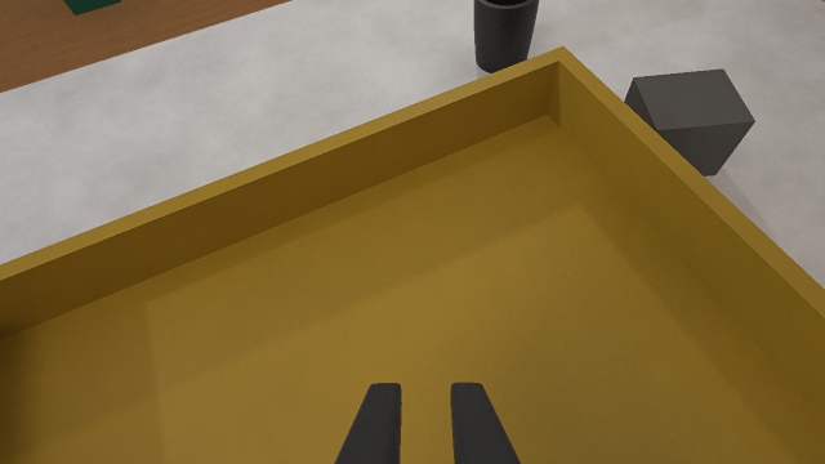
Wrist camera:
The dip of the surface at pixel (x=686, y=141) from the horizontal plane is 90 degrees.
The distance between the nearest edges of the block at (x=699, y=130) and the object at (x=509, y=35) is 7 cm.
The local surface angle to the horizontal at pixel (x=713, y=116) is 0 degrees.
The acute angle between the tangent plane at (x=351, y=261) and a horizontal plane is 0 degrees.
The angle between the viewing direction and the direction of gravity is 32 degrees.
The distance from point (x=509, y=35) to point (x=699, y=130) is 11 cm.
